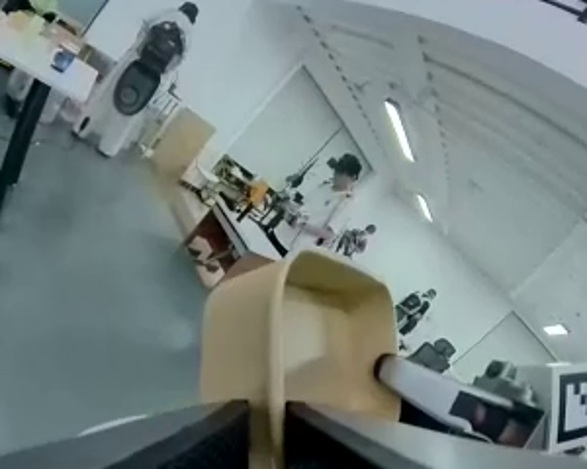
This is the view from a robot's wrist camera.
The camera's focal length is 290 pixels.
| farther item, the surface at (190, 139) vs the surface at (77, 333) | the surface at (190, 139) |
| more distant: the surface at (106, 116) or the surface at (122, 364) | the surface at (106, 116) |
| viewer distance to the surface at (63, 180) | 1.66 meters |
